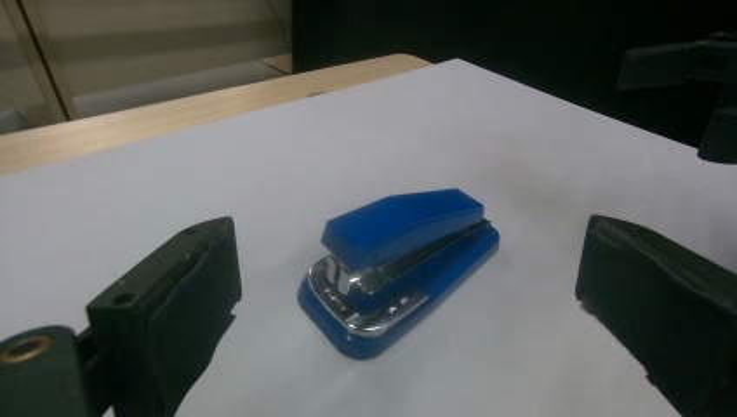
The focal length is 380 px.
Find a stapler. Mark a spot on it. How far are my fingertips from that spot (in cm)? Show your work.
Where the fingertips would meet: at (400, 233), depth ≈ 11.4 cm
Stapler: at (411, 242), depth ≈ 18.3 cm
Forward = object depth - fingertip depth = 18.3 - 11.4 = 6.9 cm
Right of the fingertips ≈ 1.1 cm
Down from the fingertips ≈ 0.9 cm
Straight-line distance = √(forward² + right² + down²) = √(6.9² + 1.1² + 0.9²) = 7.0 cm
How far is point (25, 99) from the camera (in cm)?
106.7
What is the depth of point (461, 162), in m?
0.340
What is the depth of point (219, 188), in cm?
26.4
